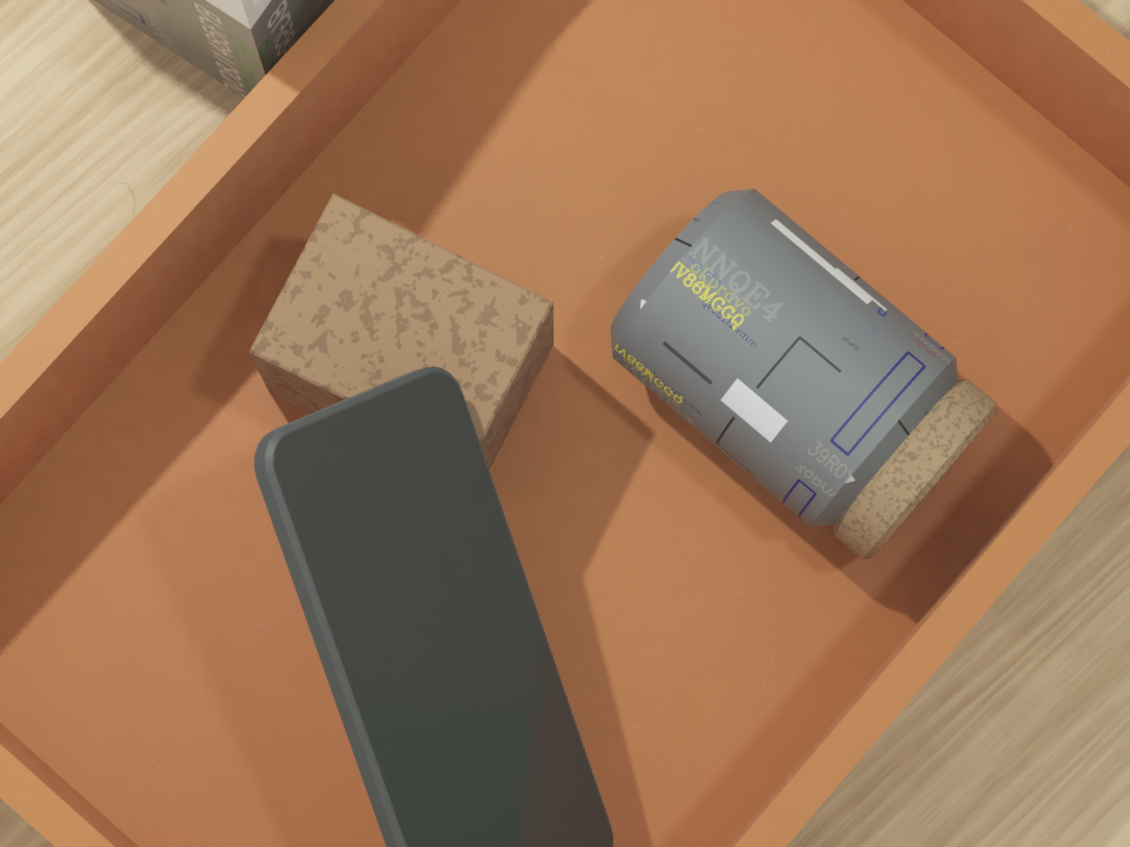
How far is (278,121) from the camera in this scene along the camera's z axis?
35.13 inches

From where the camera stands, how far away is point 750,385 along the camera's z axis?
0.89 meters

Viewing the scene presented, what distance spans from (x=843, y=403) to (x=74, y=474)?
242 mm

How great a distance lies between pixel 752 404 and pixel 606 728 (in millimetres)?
116

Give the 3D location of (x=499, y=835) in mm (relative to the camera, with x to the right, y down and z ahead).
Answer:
(-18, 116, 856)

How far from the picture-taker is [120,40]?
96.9 centimetres

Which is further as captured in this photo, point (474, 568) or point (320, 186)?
point (320, 186)

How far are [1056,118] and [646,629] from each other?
0.21 metres

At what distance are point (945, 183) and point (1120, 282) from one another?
0.206 feet

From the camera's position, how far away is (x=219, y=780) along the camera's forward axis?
0.93 metres

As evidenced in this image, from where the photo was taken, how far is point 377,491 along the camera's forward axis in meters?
0.84

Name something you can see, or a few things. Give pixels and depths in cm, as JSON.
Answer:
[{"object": "box", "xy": [400, 322], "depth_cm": 88.4}]

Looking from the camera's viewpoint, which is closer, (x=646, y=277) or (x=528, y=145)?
(x=646, y=277)

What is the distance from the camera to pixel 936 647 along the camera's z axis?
0.86 m

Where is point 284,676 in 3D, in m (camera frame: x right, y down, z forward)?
(-0.086, 0.078, 0.932)

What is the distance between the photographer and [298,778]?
0.93 metres

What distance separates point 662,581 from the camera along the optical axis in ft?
3.08

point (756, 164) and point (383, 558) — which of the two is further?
point (756, 164)
